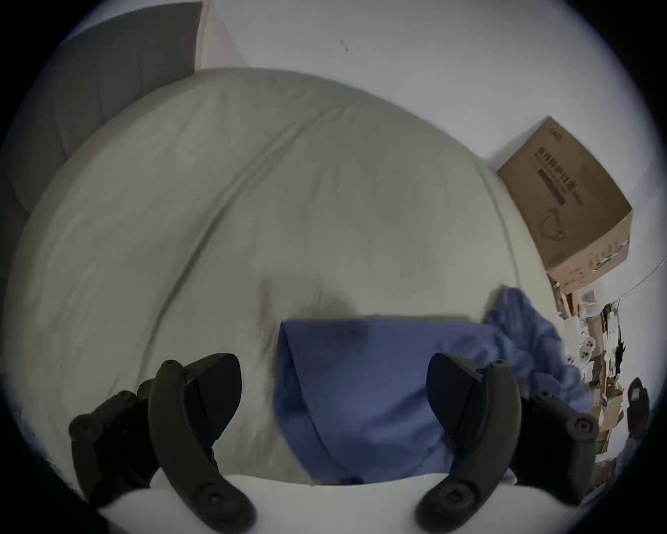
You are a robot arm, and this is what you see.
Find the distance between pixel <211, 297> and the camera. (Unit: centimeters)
12.2 centimetres.
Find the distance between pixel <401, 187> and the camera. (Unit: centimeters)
25.6 centimetres.
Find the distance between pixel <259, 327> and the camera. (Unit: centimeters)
12.4 centimetres.
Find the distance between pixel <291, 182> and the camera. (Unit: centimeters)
19.5 centimetres.
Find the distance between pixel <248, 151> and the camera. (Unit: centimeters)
20.1 centimetres.
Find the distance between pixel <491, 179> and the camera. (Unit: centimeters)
56.5 centimetres.
